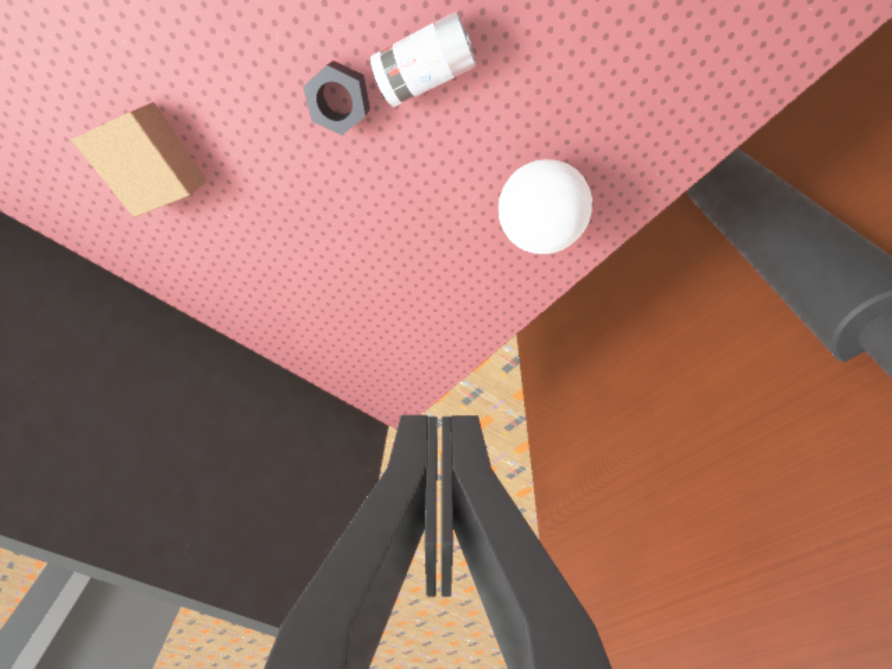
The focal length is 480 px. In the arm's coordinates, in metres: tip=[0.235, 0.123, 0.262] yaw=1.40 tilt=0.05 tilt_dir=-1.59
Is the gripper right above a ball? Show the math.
Ball: pixel (545, 206)
Going straight down, the gripper lands at: (462, 131)
Gap right in the picture ~ 0.058 m
Gap up in the picture ~ -0.031 m
Picture right, in the arm's axes = (cos(yaw), sin(yaw)) = (cos(1.40), sin(1.40)) = (0.170, 0.985)
Picture up, in the arm's axes = (-sin(yaw), cos(yaw)) = (-0.985, 0.170)
Move = gap right * picture right + gap up * picture up = 0.058 * (0.170, 0.985) + (-0.031) * (-0.985, 0.170) = (0.040, 0.052) m
Target = tip + move = (0.235, 0.123) + (0.040, 0.052) = (0.275, 0.175) m
Distance to move = sqrt(0.040**2 + 0.052**2) = 0.066 m
Lined up (within 0.02 m)? 0.066 >= 0.02, so no
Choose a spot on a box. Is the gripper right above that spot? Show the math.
Box: pixel (141, 160)
Going straight down, the gripper lands at: (462, 131)
Gap right in the picture ~ -0.231 m
Gap up in the picture ~ -0.016 m
Picture right, in the arm's axes = (cos(yaw), sin(yaw)) = (cos(1.40), sin(1.40)) = (0.170, 0.985)
Picture up, in the arm's axes = (-sin(yaw), cos(yaw)) = (-0.985, 0.170)
Move = gap right * picture right + gap up * picture up = -0.231 * (0.170, 0.985) + (-0.016) * (-0.985, 0.170) = (-0.024, -0.230) m
Target = tip + move = (0.235, 0.123) + (-0.024, -0.230) = (0.211, -0.107) m
Distance to move = sqrt((-0.024)**2 + (-0.230)**2) = 0.231 m
Lined up (within 0.02 m)? 0.231 >= 0.02, so no
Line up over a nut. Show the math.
Nut: pixel (321, 105)
Going straight down, the gripper lands at: (462, 131)
Gap right in the picture ~ -0.099 m
Gap up in the picture ~ 0.019 m
Picture right, in the arm's axes = (cos(yaw), sin(yaw)) = (cos(1.40), sin(1.40)) = (0.170, 0.985)
Picture up, in the arm's axes = (-sin(yaw), cos(yaw)) = (-0.985, 0.170)
Move = gap right * picture right + gap up * picture up = -0.099 * (0.170, 0.985) + 0.019 * (-0.985, 0.170) = (-0.036, -0.094) m
Target = tip + move = (0.235, 0.123) + (-0.036, -0.094) = (0.199, 0.029) m
Distance to move = sqrt((-0.036)**2 + (-0.094)**2) = 0.101 m
Lined up before the move (within 0.02 m)? 0.101 >= 0.02, so no
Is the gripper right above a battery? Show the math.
Battery: pixel (424, 60)
Going straight down, the gripper lands at: (462, 131)
Gap right in the picture ~ -0.024 m
Gap up in the picture ~ 0.050 m
Picture right, in the arm's axes = (cos(yaw), sin(yaw)) = (cos(1.40), sin(1.40)) = (0.170, 0.985)
Picture up, in the arm's axes = (-sin(yaw), cos(yaw)) = (-0.985, 0.170)
Move = gap right * picture right + gap up * picture up = -0.024 * (0.170, 0.985) + 0.050 * (-0.985, 0.170) = (-0.053, -0.015) m
Target = tip + move = (0.235, 0.123) + (-0.053, -0.015) = (0.182, 0.108) m
Distance to move = sqrt((-0.053)**2 + (-0.015)**2) = 0.055 m
Lined up (within 0.02 m)? 0.055 >= 0.02, so no
